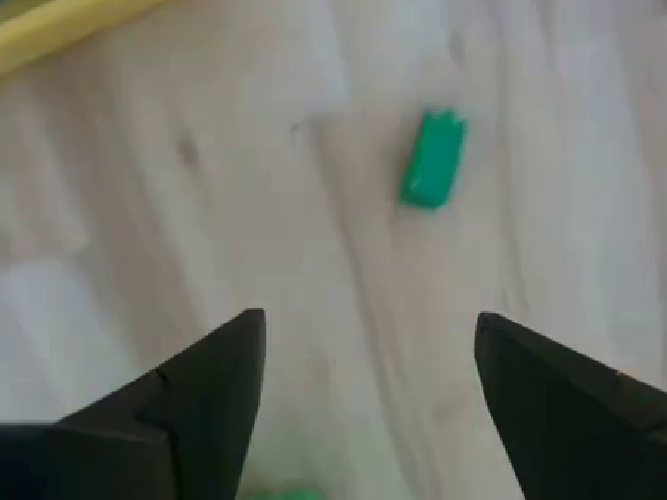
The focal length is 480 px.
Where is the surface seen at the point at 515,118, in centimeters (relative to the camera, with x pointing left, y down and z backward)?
(-7.3, -5.3, -19.3)

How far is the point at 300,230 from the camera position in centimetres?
20.7

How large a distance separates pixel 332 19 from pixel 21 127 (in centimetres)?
13.8

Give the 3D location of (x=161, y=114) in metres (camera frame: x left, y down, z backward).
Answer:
(0.072, -0.057, -0.197)

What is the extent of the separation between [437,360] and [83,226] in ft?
0.556

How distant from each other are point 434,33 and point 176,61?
0.340 ft

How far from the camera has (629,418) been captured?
61 mm

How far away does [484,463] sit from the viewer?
23.1 cm

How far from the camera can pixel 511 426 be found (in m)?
0.089

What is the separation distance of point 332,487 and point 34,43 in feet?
0.742

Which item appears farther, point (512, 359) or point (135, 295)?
point (135, 295)

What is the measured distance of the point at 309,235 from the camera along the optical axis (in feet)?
0.681

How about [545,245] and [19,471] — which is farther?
[545,245]

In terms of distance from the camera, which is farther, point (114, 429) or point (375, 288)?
point (375, 288)

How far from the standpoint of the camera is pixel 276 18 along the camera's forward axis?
188mm

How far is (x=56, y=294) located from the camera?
8.52 inches

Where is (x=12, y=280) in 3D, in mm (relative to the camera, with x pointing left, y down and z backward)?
(147, 14, -215)

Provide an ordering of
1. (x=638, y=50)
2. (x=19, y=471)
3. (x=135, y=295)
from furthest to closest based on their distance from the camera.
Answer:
(x=135, y=295) > (x=638, y=50) > (x=19, y=471)

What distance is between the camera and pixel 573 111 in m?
0.192

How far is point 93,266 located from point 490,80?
187 millimetres

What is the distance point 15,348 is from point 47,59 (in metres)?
0.133

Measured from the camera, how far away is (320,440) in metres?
0.230

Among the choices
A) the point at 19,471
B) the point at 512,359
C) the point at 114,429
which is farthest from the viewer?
the point at 512,359
